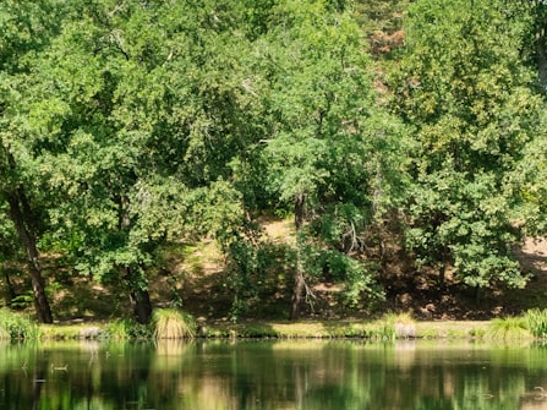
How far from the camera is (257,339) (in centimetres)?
3933

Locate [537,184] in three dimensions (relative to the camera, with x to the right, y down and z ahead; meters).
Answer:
(10.72, -0.85, 41.32)

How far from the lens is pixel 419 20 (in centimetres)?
4964

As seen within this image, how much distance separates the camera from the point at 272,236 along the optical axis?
158ft

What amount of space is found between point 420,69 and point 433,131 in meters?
2.86

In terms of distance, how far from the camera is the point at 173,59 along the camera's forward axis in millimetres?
39152

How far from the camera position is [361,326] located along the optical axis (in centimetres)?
4027

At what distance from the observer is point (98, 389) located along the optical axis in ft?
75.0

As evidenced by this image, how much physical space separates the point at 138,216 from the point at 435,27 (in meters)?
14.7

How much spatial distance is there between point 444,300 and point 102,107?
16.9m

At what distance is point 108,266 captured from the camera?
37.9 m

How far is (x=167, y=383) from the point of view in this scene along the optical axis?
78.8 feet

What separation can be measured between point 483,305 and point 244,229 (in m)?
11.5

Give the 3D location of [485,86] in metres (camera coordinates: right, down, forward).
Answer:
(8.63, -4.83, 41.90)

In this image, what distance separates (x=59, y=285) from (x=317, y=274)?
42.3 ft

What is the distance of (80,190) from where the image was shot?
37822mm

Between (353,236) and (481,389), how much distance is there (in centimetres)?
1875

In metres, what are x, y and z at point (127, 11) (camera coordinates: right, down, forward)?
(-5.58, -7.44, 41.22)
